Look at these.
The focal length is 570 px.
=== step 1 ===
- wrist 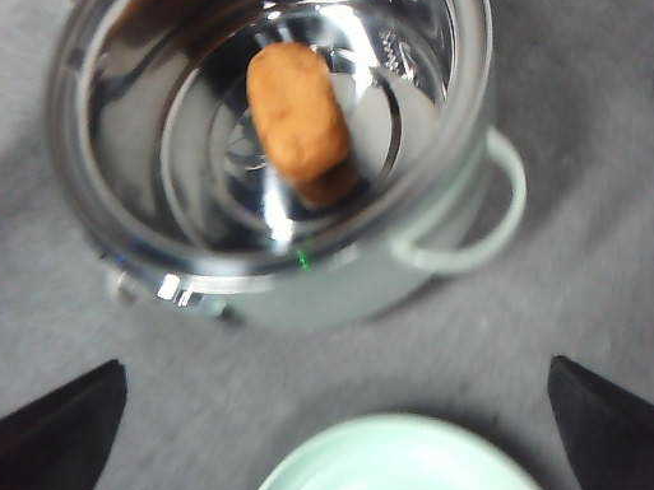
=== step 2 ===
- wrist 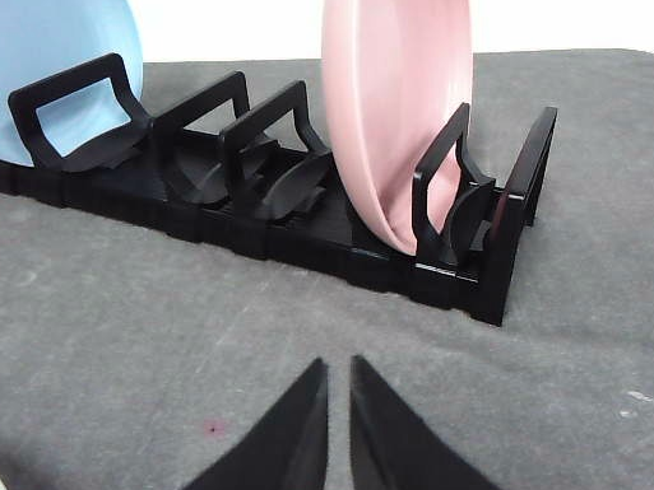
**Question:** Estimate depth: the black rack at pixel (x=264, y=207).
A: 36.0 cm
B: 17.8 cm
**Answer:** A

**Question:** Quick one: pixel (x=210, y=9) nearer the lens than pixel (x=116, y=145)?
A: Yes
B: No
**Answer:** B

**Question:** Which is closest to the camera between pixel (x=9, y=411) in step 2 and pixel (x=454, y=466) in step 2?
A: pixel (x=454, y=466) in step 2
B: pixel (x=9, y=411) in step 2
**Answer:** A

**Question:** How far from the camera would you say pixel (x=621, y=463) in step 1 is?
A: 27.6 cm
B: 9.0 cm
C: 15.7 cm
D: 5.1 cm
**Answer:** B

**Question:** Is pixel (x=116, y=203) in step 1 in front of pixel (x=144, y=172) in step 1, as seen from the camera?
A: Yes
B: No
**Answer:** A

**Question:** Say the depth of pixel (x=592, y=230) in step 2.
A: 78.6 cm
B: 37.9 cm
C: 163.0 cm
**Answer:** B

